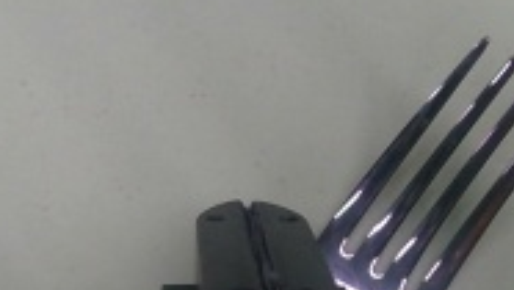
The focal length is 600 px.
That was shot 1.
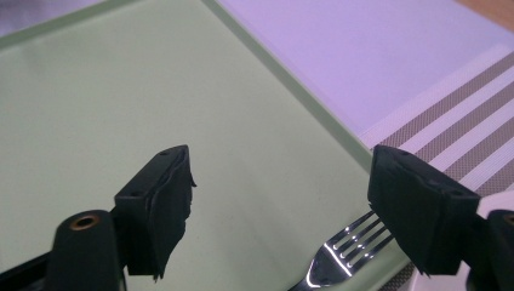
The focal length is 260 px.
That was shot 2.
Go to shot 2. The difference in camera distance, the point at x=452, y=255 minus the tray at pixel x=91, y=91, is -17.6 centimetres.
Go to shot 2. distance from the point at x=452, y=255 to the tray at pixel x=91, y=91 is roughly 28.1 centimetres
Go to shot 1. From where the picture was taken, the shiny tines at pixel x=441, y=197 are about 12.1 centimetres away.
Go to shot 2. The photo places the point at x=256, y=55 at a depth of 26.1 centimetres.
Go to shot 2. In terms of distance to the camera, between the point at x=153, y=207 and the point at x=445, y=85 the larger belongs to the point at x=445, y=85.
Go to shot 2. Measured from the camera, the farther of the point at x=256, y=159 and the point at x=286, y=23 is the point at x=286, y=23.
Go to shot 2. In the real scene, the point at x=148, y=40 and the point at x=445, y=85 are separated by 29.9 centimetres, point to point.
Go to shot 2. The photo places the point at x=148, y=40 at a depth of 28.2 centimetres.
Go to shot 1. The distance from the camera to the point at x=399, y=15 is 13.1 centimetres.
